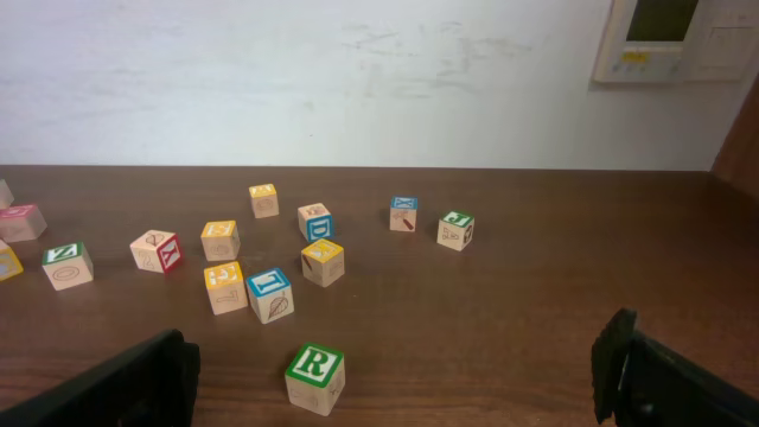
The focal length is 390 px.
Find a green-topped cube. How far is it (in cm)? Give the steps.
Position in the image: (314, 375)
Endpoints: (289, 367), (342, 388)
Size in the image = √((342 − 289)² + (388 − 367)²) = 57 px
Real size ≈ 4.0 cm
Distance from the camera = focal length × real size ÷ size in the image = 390 × 4.0 ÷ 57 = 27.4 cm
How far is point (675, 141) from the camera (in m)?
0.612
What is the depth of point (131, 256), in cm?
40.9
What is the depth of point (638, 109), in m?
0.584
